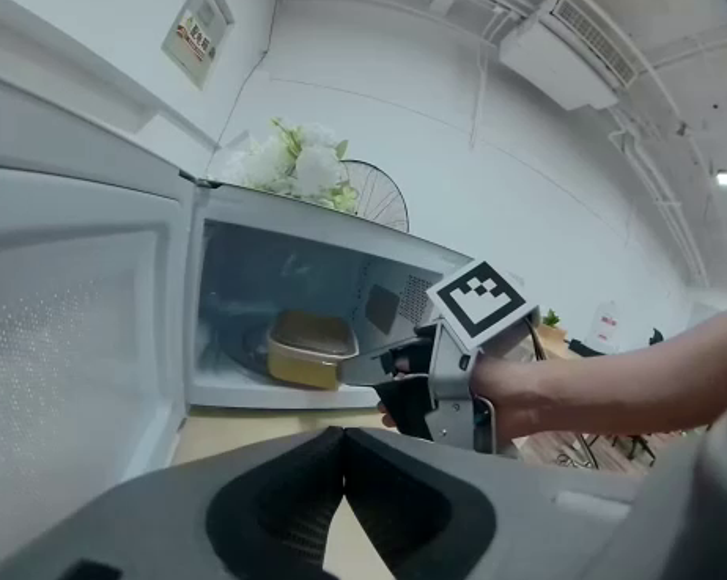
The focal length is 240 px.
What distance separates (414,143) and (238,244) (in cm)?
177.2

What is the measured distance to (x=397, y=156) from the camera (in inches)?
66.81

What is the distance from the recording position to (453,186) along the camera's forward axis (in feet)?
5.95

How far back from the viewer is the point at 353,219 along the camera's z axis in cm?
24.0

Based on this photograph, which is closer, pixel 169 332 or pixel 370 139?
pixel 169 332

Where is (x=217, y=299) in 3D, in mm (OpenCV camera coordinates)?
(-277, 14, 405)

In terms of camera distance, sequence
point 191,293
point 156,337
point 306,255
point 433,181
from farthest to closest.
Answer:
1. point 433,181
2. point 306,255
3. point 191,293
4. point 156,337

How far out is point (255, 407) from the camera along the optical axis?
9.90 inches

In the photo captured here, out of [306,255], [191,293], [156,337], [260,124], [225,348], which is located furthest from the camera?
[260,124]

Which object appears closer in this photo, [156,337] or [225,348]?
[156,337]

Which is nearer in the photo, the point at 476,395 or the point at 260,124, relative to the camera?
the point at 476,395

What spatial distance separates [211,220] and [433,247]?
24.5 cm

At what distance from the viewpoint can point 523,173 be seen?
1.90 metres

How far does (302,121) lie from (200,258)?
181.6 centimetres

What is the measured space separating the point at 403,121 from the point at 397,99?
0.19 m

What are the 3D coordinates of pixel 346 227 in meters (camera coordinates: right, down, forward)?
(-0.016, -0.065, 0.241)

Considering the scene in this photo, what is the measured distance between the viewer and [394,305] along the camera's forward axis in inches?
15.97

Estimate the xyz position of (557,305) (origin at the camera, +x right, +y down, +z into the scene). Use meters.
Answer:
(2.156, 0.129, 2.271)

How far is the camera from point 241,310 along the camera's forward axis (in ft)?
1.45

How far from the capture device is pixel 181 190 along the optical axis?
138mm

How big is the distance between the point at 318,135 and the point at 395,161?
171.6 centimetres

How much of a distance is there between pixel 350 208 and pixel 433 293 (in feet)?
0.39

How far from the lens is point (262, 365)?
11.54 inches
